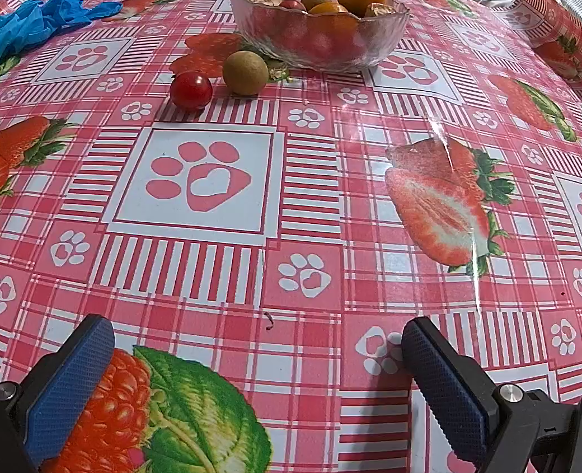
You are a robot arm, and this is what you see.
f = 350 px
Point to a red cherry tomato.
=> 192,90
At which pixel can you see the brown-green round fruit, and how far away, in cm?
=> 246,73, 17.3 cm
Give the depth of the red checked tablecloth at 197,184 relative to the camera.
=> 14.9 cm.
